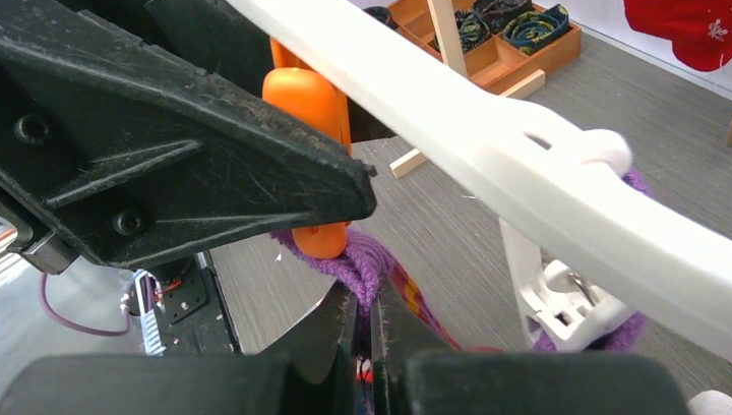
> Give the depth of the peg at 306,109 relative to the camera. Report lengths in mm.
83 mm
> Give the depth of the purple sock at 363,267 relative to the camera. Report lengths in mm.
117 mm
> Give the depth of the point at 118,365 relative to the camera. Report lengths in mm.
34 mm
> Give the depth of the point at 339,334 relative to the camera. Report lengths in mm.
89 mm
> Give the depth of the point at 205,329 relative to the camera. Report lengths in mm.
624 mm
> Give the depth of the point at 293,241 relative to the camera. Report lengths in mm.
118 mm
